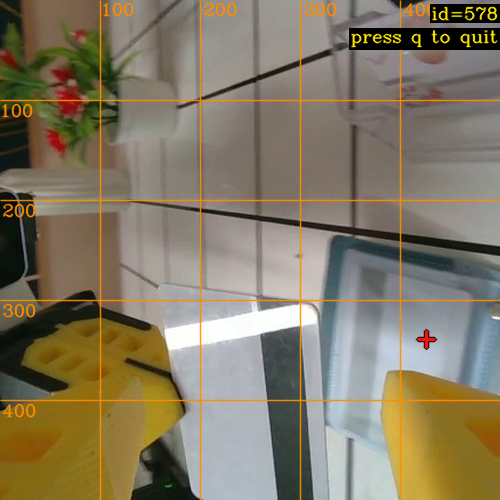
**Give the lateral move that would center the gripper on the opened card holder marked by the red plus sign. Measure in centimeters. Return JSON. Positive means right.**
{"right_cm": 7.1}

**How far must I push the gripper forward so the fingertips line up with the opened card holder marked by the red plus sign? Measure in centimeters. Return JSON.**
{"answer_cm": 8.2}

